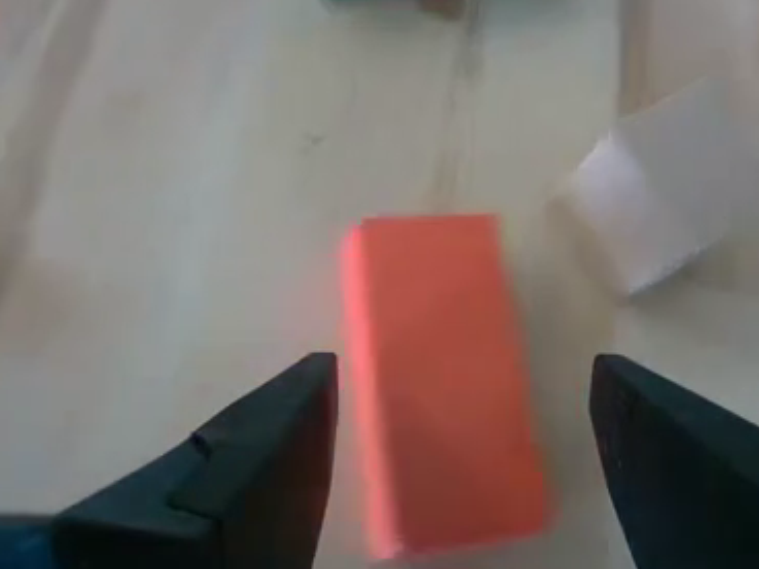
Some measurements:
Which side of the image is free of the pale wooden cube at x=665, y=209, left or right?
(A) right
(B) left

B

Suppose the picture is spun 180°: on which side of the red bar at x=442, y=384 does the pale wooden cube at x=665, y=209 land, right or left?
(A) left
(B) right

A

Which of the red bar at x=442, y=384 or the pale wooden cube at x=665, y=209 survives longer if the picture is cropped downward from its top?
(A) the red bar
(B) the pale wooden cube

A

